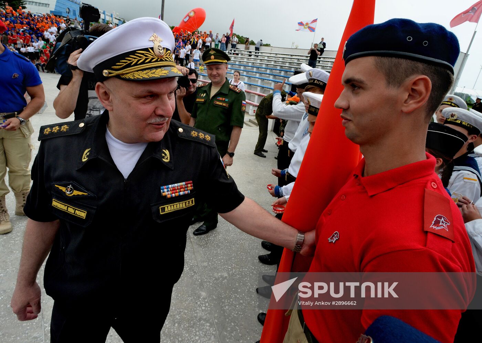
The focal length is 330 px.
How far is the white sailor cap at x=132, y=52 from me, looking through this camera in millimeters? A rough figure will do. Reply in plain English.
The white sailor cap at x=132, y=52 sits about 896 millimeters away.
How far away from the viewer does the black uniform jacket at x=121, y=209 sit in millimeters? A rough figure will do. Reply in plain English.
It's about 925 millimeters away.
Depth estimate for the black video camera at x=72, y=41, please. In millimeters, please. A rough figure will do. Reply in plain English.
Looks like 1696 millimeters.
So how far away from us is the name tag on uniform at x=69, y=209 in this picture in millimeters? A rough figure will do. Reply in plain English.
923 millimeters or so.
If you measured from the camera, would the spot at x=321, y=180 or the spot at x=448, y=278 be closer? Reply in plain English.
The nearer one is the spot at x=448, y=278.
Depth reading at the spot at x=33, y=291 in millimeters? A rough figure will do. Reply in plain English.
1069 millimeters.
